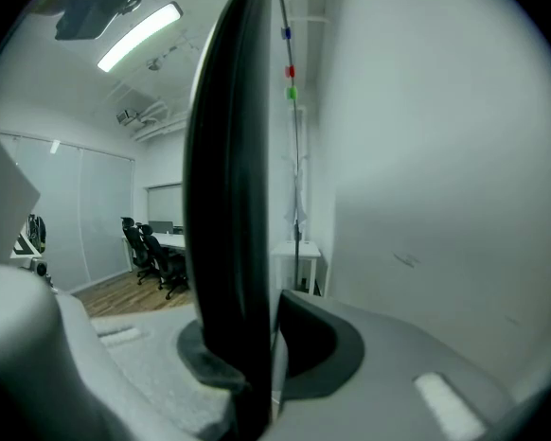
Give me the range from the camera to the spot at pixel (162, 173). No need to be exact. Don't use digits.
Two hundred thirty-six centimetres
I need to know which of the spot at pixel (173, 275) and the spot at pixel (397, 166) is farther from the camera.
The spot at pixel (173, 275)
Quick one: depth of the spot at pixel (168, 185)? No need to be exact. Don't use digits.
Two hundred thirty-eight centimetres
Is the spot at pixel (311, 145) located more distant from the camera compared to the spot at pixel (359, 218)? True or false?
True
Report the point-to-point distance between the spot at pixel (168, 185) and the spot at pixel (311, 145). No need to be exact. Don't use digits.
Two hundred seventy-one centimetres
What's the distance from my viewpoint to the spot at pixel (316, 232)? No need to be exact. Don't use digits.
Two hundred eight centimetres
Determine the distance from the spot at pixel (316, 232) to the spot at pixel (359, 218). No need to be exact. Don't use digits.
One hundred twenty-eight centimetres
